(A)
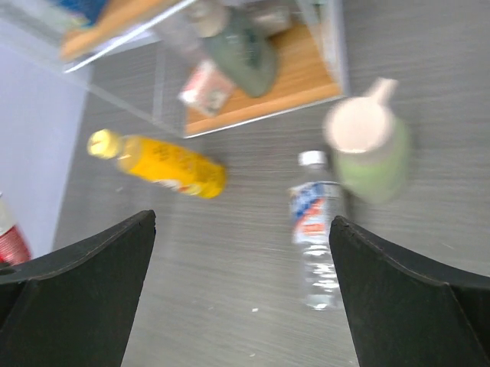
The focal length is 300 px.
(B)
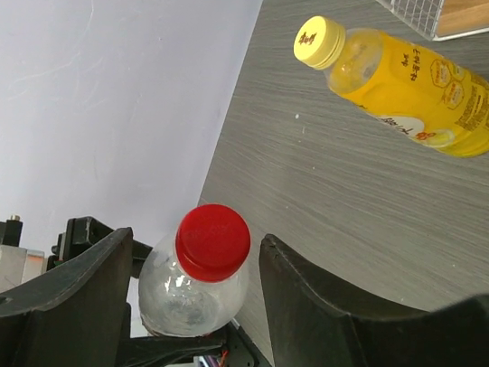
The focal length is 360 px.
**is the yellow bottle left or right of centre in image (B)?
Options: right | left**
right

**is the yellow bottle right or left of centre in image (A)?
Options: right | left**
left

